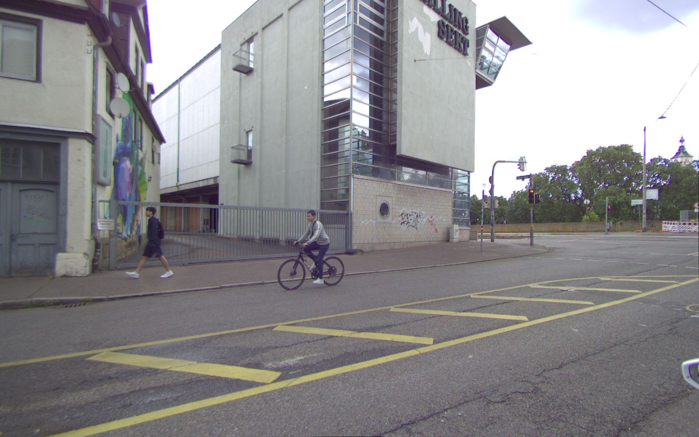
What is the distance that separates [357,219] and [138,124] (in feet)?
38.4

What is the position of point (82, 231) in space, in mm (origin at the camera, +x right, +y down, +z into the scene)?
(-7219, 259, 9579)

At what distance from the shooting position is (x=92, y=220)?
10.1 metres

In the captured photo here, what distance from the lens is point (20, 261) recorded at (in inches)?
359

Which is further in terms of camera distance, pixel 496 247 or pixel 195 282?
pixel 496 247

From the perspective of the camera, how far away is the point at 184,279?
9.19 metres

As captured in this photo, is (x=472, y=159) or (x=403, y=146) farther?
(x=472, y=159)

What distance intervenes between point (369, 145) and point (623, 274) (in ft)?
44.0

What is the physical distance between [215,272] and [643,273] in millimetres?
11648

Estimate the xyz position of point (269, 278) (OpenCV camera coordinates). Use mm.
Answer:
(-2231, 1481, 9718)

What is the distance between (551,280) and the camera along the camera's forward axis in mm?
8774

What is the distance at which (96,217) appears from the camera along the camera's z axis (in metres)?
10.2

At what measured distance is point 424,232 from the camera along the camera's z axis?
22.1m

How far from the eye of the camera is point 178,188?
40400 millimetres

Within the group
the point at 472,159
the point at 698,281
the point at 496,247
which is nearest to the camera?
the point at 698,281

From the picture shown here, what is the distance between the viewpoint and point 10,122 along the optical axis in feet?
29.1

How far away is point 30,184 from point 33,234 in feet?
4.02

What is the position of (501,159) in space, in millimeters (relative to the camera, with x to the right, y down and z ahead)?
(11558, -4557, 27692)

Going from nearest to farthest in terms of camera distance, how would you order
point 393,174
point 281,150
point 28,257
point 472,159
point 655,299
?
point 655,299 → point 28,257 → point 393,174 → point 281,150 → point 472,159

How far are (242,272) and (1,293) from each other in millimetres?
5015

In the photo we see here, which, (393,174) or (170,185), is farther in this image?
(170,185)

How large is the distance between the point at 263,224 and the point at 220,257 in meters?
10.2

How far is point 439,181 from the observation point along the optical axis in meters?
23.5
